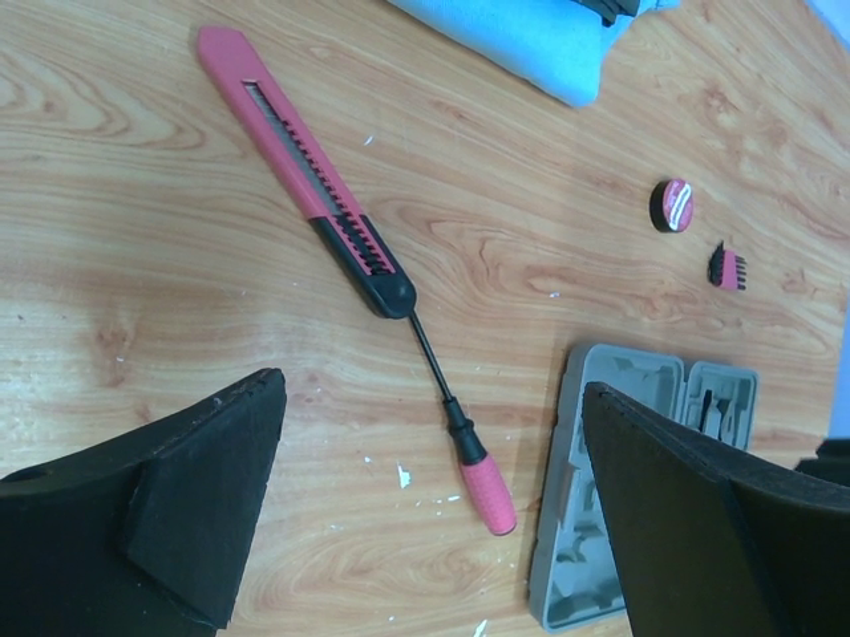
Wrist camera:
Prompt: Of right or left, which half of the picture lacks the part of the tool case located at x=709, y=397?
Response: left

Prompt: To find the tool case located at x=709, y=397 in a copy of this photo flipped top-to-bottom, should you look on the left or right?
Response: right

